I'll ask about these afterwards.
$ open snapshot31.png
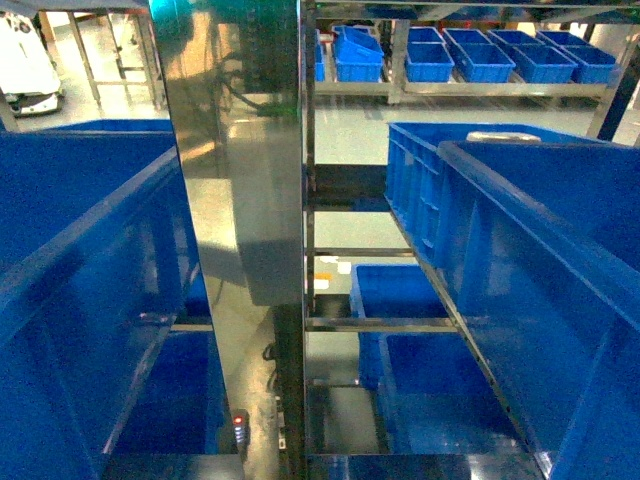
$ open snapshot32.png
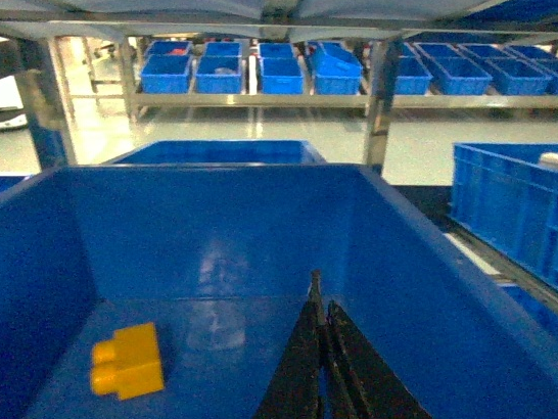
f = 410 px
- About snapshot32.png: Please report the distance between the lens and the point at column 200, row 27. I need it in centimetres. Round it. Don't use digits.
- Fifty-four centimetres.
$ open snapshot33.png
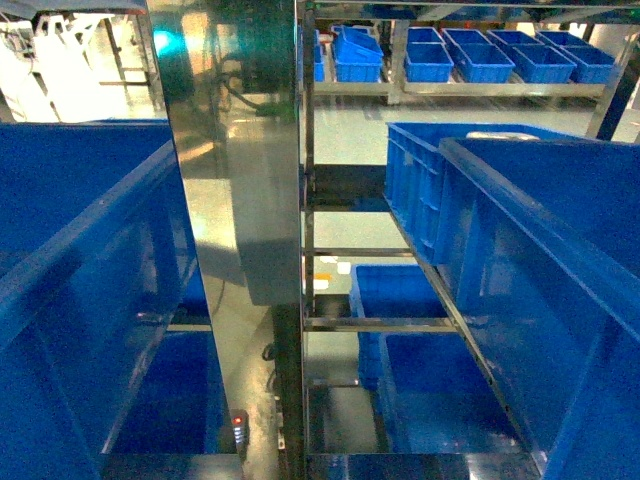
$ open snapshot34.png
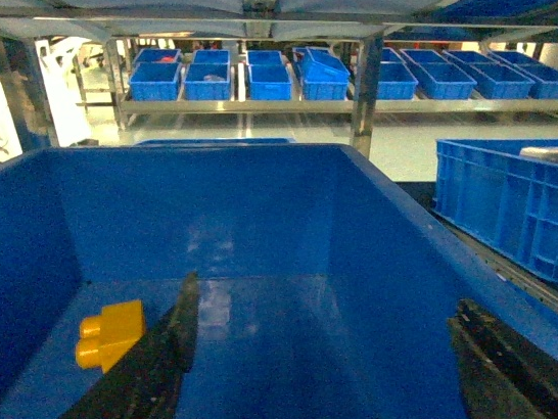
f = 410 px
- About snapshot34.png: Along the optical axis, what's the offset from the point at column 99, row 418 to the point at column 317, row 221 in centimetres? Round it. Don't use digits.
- Forty-four centimetres.
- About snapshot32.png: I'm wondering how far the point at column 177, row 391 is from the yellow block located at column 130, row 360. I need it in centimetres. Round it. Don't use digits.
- Five centimetres.
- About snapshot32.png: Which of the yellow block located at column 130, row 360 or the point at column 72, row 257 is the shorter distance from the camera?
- The yellow block located at column 130, row 360.
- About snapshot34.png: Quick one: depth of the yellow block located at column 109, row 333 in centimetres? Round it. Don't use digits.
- Thirty-six centimetres.
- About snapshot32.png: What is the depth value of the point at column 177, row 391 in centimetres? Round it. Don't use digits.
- Thirty-six centimetres.
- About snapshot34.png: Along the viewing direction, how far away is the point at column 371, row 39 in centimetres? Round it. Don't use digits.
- Eighty-one centimetres.
